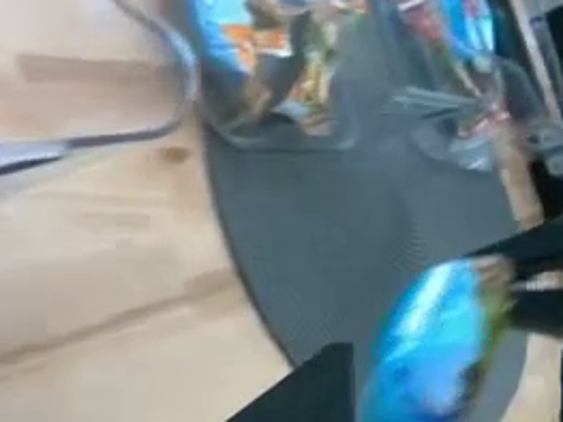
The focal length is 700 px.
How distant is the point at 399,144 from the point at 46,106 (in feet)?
0.93

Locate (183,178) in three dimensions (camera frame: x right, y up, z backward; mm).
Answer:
(-47, 15, -356)

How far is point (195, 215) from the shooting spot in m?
0.35

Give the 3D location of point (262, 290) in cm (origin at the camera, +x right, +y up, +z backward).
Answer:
(-0.9, -4.2, -36.8)

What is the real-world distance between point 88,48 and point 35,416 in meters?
0.17

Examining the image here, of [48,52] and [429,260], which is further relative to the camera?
[429,260]

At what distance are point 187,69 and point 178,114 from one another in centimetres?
2.8

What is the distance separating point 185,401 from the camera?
0.31 metres

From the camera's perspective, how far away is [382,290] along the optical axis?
1.467 ft

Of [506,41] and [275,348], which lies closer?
[275,348]

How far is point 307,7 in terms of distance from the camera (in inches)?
17.82

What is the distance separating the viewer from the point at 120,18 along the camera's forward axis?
0.36 meters

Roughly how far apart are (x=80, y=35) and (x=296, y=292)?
0.17m

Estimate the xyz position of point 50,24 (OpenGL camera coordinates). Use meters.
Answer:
(-0.099, 0.081, -0.330)

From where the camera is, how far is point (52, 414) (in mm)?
269

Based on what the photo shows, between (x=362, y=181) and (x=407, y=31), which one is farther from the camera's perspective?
(x=407, y=31)

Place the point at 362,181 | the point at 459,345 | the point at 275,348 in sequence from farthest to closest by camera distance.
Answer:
the point at 362,181
the point at 275,348
the point at 459,345

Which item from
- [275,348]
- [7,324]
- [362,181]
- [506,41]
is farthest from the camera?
[506,41]

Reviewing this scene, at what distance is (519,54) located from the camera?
748 millimetres

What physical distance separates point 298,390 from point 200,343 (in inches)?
9.79

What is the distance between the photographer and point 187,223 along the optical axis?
34.8 cm

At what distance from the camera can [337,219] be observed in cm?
43.6
